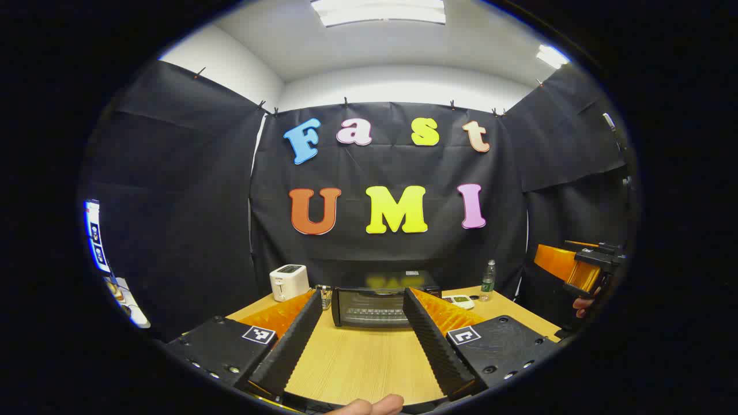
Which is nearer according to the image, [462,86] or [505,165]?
[505,165]

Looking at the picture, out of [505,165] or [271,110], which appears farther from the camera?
[271,110]

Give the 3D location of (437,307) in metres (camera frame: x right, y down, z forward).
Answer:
(0.048, 0.072, 0.100)

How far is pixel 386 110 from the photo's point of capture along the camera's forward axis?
105.9 centimetres

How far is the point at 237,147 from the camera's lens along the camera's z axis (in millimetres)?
844

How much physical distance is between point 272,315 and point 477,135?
1342mm

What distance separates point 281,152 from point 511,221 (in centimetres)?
150.6

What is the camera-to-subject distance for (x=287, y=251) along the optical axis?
94.6 centimetres

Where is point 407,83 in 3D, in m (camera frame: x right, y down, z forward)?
(0.359, -1.248, 1.180)

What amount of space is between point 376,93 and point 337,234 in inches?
48.77

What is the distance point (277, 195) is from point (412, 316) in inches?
42.05

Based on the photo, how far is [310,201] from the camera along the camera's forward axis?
991 millimetres

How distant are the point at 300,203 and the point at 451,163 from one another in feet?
2.99

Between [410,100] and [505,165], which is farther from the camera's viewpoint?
[410,100]

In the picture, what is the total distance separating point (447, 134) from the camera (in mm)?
1013

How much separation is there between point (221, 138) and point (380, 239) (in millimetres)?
1130

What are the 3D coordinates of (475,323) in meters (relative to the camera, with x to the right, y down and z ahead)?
(0.062, 0.071, 0.071)

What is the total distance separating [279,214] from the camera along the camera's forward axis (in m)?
0.98

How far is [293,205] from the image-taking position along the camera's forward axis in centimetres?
99.0

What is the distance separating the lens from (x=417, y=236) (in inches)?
35.87

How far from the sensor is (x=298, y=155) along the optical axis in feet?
3.43
